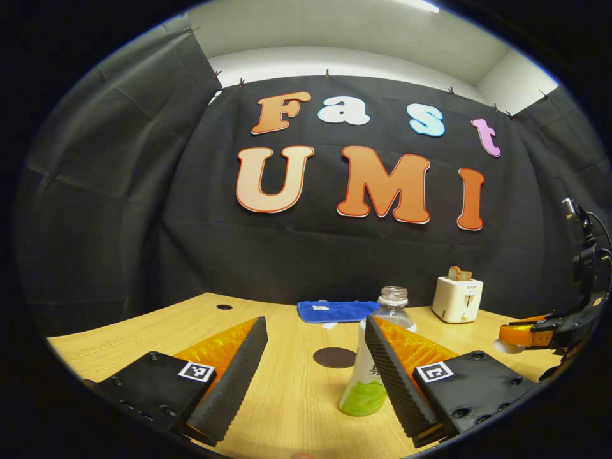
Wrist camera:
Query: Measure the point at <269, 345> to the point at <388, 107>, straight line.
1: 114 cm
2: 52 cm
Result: 1
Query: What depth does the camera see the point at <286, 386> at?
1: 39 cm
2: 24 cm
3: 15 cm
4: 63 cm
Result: 2
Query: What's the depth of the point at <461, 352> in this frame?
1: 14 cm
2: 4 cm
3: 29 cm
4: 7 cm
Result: 3
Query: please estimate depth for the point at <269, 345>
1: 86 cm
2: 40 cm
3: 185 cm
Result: 2
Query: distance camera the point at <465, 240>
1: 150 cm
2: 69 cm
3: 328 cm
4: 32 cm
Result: 2
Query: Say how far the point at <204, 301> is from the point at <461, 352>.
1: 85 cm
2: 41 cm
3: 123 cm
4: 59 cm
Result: 1
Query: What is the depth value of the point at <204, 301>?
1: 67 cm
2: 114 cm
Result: 1
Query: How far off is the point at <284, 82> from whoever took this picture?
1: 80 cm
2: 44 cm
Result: 1
